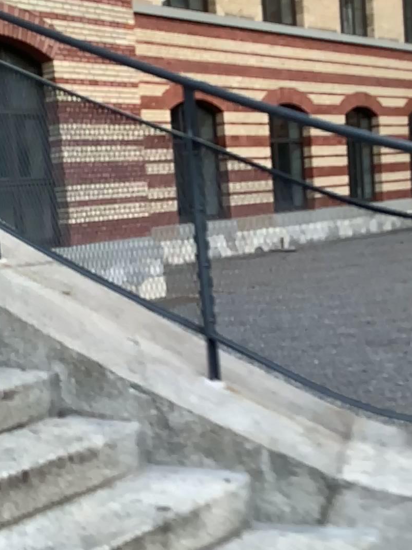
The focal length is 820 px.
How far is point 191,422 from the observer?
245cm

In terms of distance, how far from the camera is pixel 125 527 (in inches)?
81.4

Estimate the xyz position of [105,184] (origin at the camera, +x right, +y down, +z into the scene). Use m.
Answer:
(-0.35, -0.31, 2.84)

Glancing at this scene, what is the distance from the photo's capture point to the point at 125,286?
2854 millimetres

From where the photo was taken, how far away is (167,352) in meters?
2.80

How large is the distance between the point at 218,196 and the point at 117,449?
33.8 inches

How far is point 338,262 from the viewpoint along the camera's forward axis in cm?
259

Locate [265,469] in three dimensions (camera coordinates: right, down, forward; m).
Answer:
(0.17, 0.56, 2.37)

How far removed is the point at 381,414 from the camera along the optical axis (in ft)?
8.81

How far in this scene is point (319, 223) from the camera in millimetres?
2583

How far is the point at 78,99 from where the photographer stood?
285 centimetres

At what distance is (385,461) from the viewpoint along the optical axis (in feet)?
8.07

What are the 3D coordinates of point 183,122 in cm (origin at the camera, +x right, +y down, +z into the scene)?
(-7, -50, 267)
